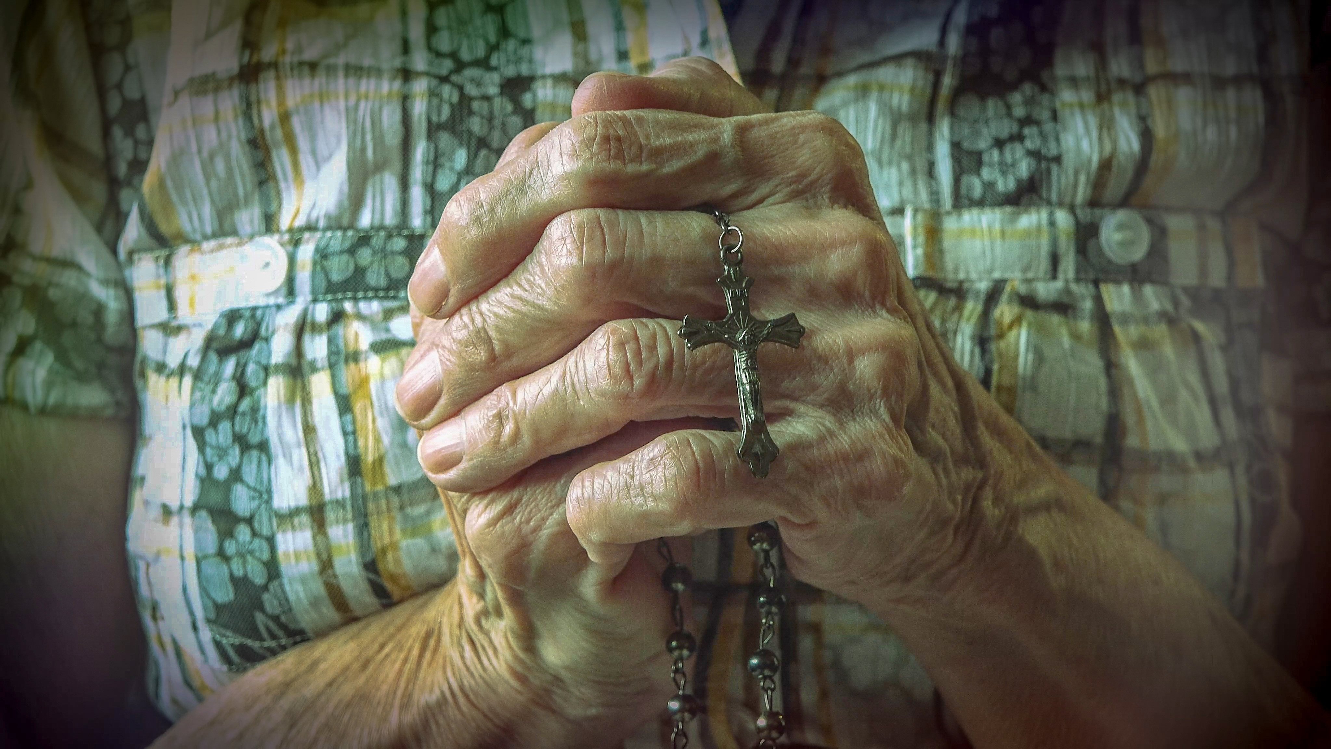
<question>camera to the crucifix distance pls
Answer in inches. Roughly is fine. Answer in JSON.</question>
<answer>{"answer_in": 7}</answer>
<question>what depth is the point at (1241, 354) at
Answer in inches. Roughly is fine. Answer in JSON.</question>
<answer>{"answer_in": 10}</answer>
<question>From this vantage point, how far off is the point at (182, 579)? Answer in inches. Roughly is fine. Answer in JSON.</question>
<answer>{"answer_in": 11}</answer>
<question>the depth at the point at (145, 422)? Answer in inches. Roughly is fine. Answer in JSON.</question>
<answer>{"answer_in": 11}</answer>
